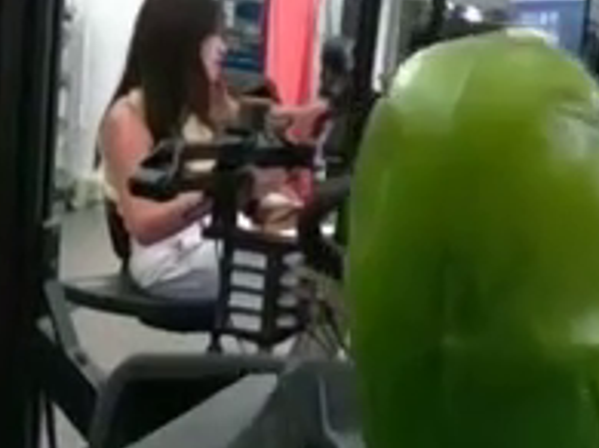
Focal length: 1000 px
foreground pick, point (416, 305) vs point (32, 250) ... Point (416, 305).
spatial distance point (594, 158) to point (526, 434) ... 0.03m.
viewer distance to point (542, 320) ... 0.11m.
d(point (32, 250), point (416, 305)) ... 0.54m.
viewer distance to point (373, 323) ... 0.12m.
